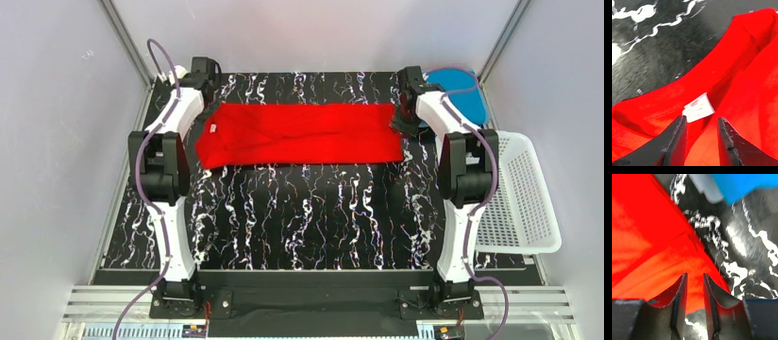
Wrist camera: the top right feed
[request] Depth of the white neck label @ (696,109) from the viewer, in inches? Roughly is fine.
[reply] That's 8 inches.
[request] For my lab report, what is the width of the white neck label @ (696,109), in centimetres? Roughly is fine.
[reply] Just about 2 centimetres.
